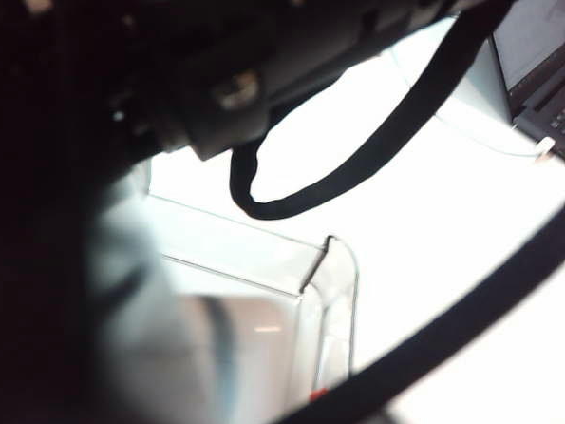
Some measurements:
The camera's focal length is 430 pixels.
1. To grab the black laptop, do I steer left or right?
right
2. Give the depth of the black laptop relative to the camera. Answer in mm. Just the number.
389
